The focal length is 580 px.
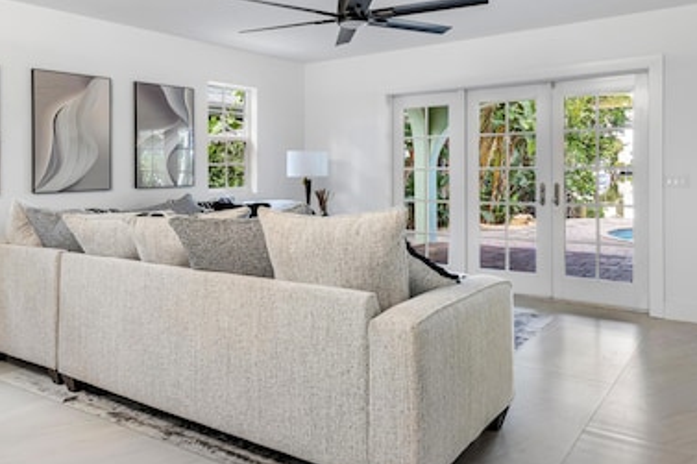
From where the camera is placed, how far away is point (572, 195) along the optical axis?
16.6 feet

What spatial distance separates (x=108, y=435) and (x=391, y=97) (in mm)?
4333

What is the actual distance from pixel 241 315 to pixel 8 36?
9.75 ft

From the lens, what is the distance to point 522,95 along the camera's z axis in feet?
17.1

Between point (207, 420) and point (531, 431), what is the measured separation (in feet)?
4.72

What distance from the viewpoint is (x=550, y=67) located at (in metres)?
4.93

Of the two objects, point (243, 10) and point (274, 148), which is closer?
point (243, 10)

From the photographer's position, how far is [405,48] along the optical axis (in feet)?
18.8

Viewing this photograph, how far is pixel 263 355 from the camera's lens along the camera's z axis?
233cm

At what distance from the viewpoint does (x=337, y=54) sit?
19.5ft

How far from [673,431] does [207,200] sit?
4030 mm

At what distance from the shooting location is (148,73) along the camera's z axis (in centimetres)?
483

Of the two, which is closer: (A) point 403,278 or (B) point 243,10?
(A) point 403,278

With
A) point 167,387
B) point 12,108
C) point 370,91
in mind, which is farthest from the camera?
point 370,91

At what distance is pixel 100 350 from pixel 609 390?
264cm

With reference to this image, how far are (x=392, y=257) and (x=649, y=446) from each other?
144cm

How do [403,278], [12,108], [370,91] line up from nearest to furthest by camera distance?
[403,278], [12,108], [370,91]

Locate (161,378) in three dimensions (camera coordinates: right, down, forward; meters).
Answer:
(-0.85, 0.65, 2.70)

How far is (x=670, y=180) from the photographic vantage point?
4.54 meters

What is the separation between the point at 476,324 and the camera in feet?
7.77

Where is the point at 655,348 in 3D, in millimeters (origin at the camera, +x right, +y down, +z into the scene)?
(1998, 740, 3925)

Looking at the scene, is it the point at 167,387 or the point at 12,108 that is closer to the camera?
the point at 167,387

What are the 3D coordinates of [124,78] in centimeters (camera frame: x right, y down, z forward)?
(-185, -128, 464)
